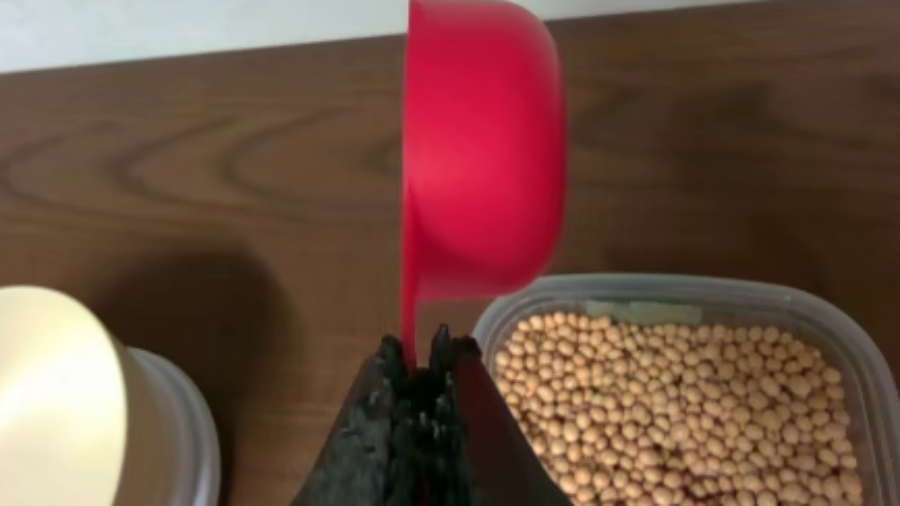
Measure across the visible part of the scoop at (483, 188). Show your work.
Physical span: about 4.6 cm
Endpoints: (482, 296), (485, 1)
Span in pixels = sqrt((485 - 482)^2 + (296 - 1)^2) = 295 px
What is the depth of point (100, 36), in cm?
52.4
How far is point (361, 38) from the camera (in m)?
0.501
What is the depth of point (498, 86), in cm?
9.6
